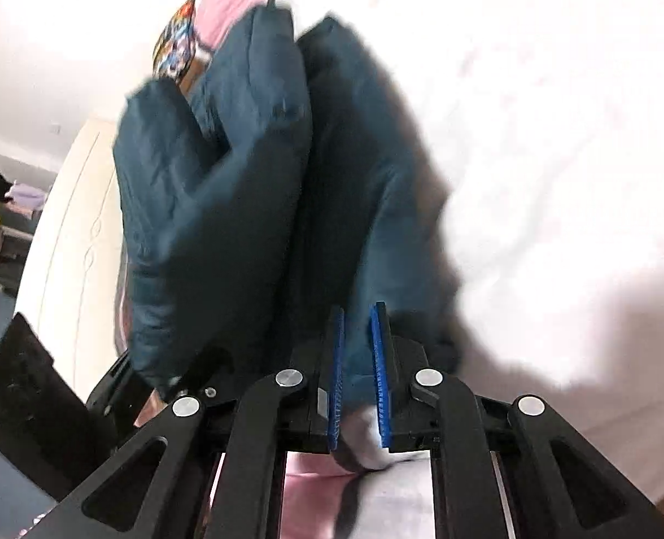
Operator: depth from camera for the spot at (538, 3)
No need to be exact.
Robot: Estimated at 11 centimeters.
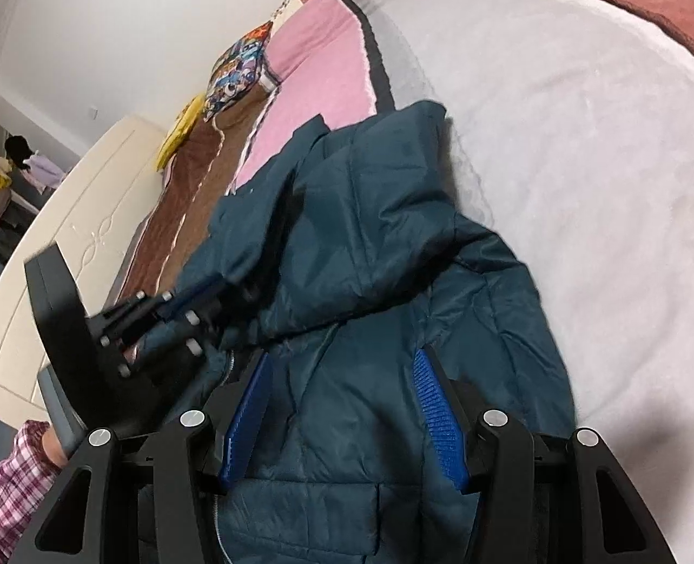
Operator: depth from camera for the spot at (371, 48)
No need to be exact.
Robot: Estimated at 53 centimeters.
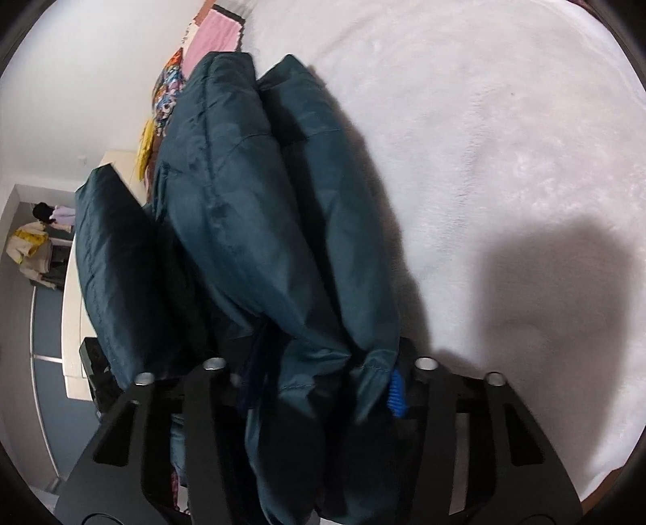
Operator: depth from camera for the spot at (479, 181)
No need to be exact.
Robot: Estimated at 7 centimeters.
